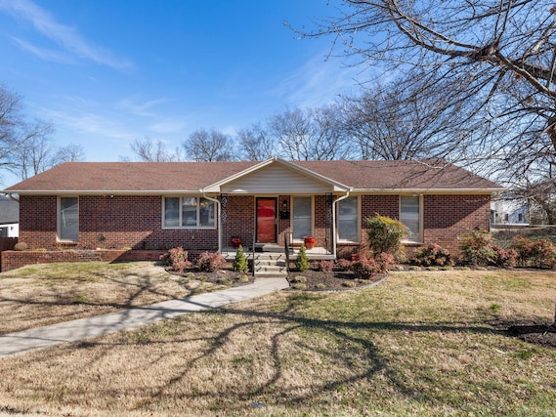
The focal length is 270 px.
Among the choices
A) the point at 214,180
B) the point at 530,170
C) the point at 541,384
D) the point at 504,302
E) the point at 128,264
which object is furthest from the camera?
the point at 214,180

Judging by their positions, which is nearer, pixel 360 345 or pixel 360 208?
pixel 360 345

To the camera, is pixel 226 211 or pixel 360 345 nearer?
pixel 360 345

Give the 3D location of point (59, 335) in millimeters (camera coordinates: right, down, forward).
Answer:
(-3947, 2289, 4747)

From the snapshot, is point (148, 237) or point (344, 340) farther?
point (148, 237)

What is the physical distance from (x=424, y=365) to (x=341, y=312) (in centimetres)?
211

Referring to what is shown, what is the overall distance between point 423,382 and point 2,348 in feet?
21.2

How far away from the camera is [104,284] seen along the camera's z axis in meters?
7.71

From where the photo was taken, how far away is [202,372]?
368cm

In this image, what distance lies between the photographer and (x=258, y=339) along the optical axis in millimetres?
4631

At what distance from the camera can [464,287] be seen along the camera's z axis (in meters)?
7.78

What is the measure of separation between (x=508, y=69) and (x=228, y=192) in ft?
26.2

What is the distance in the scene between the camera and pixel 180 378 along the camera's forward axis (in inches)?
140

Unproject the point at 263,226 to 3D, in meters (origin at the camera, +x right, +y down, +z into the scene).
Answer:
(-0.65, 0.77, 11.61)

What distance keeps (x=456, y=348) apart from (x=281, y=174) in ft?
23.2

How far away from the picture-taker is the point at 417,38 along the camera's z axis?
4038mm

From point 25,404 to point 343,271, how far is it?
27.0 ft

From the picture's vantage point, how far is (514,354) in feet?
13.7

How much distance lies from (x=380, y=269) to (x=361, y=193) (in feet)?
12.1

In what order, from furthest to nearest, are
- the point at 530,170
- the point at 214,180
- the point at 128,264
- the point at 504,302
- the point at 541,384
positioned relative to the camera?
1. the point at 214,180
2. the point at 128,264
3. the point at 504,302
4. the point at 530,170
5. the point at 541,384

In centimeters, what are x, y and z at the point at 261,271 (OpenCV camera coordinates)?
(-57, 214, 899)

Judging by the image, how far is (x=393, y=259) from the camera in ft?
32.6

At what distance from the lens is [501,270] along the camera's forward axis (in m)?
9.91
